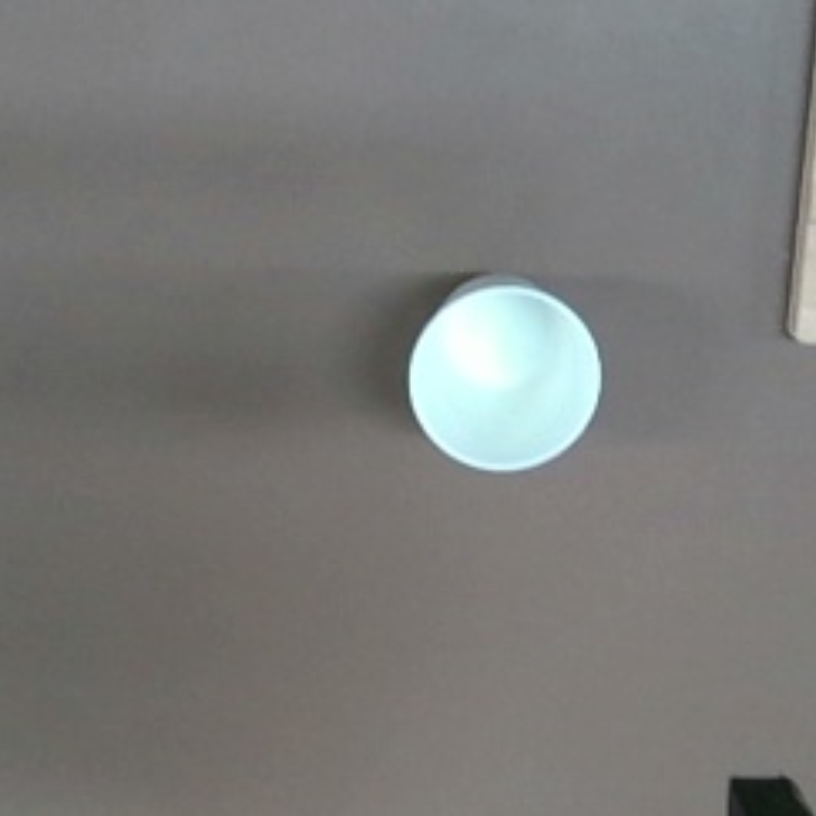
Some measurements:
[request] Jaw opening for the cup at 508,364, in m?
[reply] 0.077
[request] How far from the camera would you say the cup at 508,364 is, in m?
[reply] 0.552
